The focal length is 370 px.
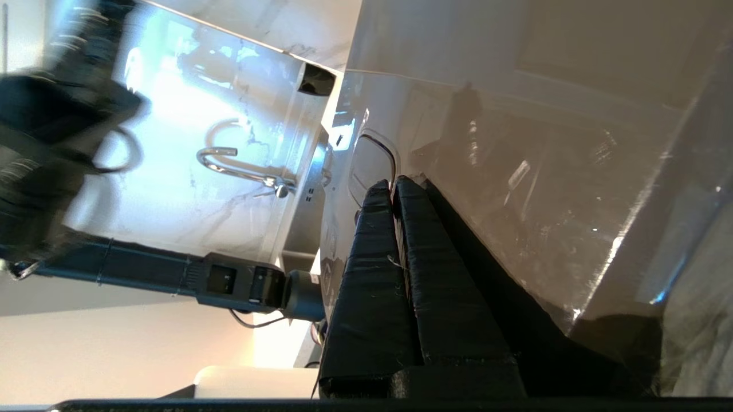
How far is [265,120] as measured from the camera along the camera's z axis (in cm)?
115.9

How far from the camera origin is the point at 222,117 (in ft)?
3.833

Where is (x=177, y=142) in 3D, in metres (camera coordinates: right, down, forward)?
(-0.621, -0.222, 1.198)

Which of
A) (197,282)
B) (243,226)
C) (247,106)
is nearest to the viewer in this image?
(197,282)

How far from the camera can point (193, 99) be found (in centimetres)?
110.8

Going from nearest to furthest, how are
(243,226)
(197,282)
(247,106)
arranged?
(197,282), (247,106), (243,226)

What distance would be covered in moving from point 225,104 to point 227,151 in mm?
189

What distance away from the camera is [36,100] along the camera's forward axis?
0.236m

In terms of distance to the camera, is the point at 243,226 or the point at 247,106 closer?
the point at 247,106

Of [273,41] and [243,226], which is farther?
[243,226]

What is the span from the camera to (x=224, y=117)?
1170 millimetres

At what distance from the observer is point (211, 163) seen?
4.164 ft

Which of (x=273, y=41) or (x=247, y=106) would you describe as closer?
(x=273, y=41)

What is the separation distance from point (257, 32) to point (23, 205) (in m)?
0.434

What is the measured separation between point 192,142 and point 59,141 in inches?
41.79

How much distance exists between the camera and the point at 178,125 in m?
1.169

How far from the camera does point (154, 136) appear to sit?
3.860ft

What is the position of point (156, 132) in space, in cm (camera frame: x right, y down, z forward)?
(-67.5, -25.0, 116.9)

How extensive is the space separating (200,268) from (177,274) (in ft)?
0.107

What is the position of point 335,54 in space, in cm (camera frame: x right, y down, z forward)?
(-5.6, -27.1, 63.7)

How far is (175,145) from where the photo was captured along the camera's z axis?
119.4 centimetres

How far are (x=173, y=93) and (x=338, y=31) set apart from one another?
2.290ft

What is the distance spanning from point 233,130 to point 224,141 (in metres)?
0.050
